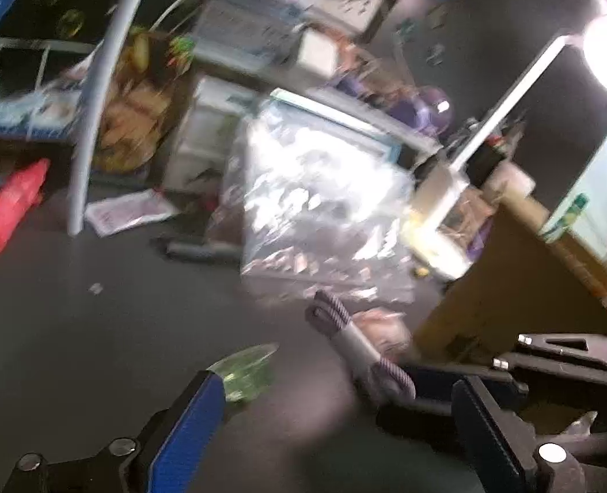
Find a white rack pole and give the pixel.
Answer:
(87, 133)

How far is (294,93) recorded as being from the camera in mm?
347

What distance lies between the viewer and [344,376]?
25.3 cm

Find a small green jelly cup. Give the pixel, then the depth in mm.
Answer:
(249, 370), 192 mm

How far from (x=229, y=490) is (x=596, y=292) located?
0.778 feet

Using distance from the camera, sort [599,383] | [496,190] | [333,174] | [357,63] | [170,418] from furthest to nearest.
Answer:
[496,190] > [357,63] > [333,174] > [599,383] > [170,418]

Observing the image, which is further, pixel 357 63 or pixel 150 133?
pixel 357 63

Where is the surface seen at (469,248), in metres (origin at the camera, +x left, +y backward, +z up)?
(-0.320, -0.635, 0.001)

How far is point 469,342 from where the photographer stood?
26.1 cm

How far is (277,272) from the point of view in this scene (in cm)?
29.3

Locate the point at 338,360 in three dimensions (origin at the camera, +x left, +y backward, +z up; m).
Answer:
(-0.026, -0.264, -0.088)

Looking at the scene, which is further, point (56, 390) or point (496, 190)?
point (496, 190)

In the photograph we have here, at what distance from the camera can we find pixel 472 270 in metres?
0.27

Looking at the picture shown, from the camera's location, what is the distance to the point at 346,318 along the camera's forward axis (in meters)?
0.14

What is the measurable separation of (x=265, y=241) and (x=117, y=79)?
0.673 ft

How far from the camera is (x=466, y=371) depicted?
129mm

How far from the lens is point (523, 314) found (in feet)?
0.72

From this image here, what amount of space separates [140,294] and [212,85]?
0.662ft

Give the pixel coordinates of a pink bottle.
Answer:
(10, 208)

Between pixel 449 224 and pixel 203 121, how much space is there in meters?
0.50
